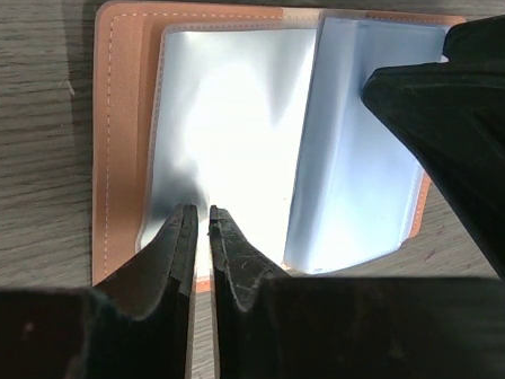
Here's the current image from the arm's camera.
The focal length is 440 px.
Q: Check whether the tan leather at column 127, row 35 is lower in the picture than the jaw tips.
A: nope
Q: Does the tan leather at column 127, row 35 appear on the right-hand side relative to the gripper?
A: nope
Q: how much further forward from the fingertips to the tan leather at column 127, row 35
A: ~2.5 centimetres
